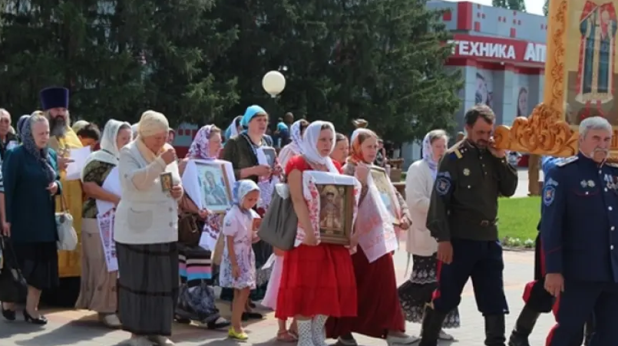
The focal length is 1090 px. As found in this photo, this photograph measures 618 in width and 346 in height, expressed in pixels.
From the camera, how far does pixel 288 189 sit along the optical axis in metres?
8.64

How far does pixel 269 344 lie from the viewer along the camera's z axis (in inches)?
356

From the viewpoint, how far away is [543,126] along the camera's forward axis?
9514 mm

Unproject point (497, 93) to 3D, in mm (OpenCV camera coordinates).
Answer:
(9810, -4125, 56440)

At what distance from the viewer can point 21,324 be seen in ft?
32.1

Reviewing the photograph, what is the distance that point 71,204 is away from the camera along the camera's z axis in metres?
10.4

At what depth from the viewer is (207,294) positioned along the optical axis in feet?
32.2

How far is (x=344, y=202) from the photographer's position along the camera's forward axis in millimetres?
8578

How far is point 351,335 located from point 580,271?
2807 mm

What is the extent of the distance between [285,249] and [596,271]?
272 centimetres

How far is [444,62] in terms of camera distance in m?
45.0

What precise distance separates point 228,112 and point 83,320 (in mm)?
25296

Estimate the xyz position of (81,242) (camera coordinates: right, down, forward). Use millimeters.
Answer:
(-2110, 642, 10248)

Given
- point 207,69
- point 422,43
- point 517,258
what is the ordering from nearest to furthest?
point 517,258 → point 207,69 → point 422,43

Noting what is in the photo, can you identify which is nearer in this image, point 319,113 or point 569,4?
point 569,4

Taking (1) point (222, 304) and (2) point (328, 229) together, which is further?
(1) point (222, 304)

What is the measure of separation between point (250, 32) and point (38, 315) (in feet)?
91.6

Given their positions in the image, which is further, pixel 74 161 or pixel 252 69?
pixel 252 69

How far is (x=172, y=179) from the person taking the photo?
843cm

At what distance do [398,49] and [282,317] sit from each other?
33539mm

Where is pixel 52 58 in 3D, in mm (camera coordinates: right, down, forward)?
(-6905, -3086, 29673)

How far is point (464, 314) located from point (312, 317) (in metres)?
2.59

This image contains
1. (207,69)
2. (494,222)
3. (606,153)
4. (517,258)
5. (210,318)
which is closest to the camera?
(606,153)
